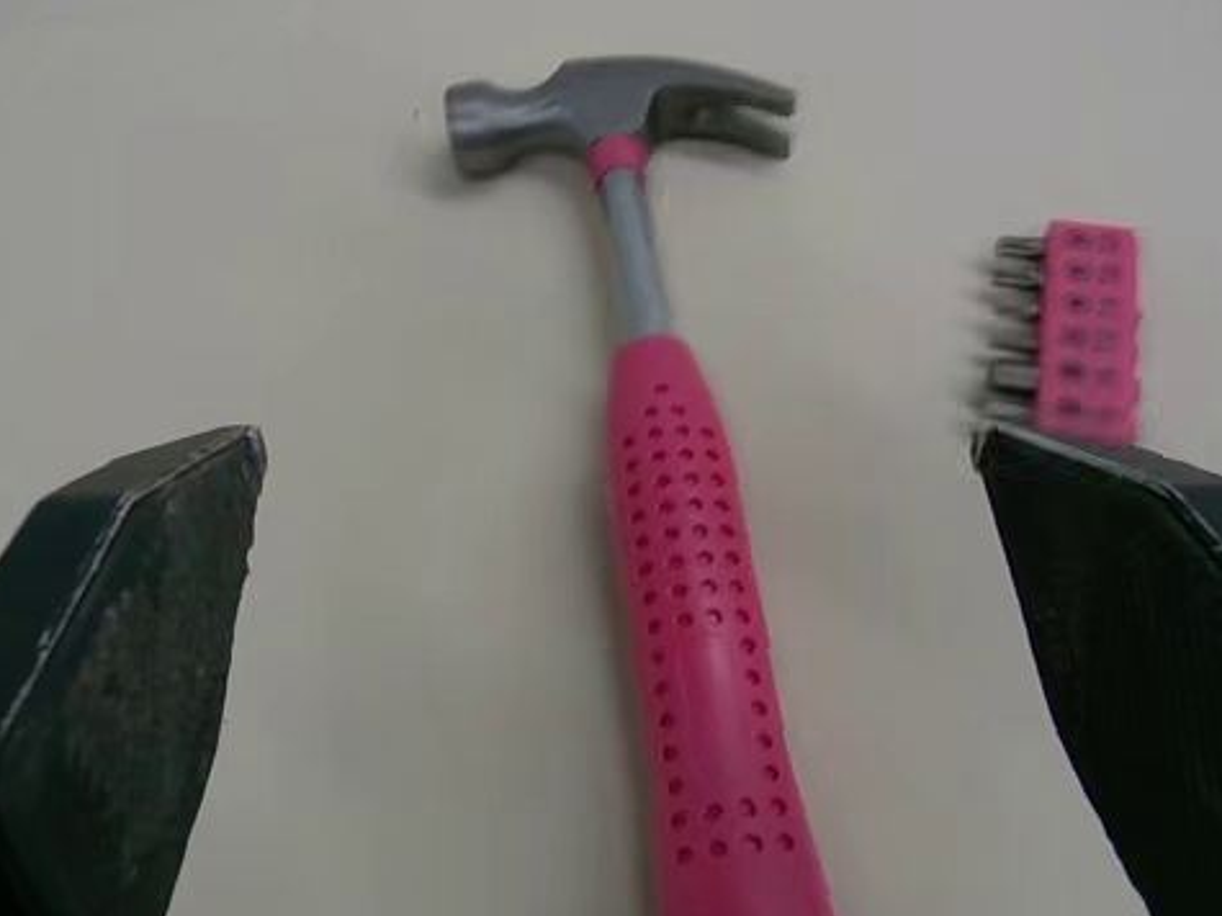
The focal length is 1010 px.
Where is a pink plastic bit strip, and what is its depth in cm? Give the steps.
Pixel: (1092, 307)
Endpoints: (1040, 333), (1135, 333)
Span in the image = 1135 - 1040 = 95 px
True span ≈ 1.7 cm
Depth = focal length * true span / span in the image = 1010 * 1.7 / 95 = 18.1 cm
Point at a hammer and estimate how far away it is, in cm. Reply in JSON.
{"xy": [744, 899], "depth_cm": 13.2}
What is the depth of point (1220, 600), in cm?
6.4
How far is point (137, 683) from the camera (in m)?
0.07
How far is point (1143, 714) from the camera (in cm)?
7.1
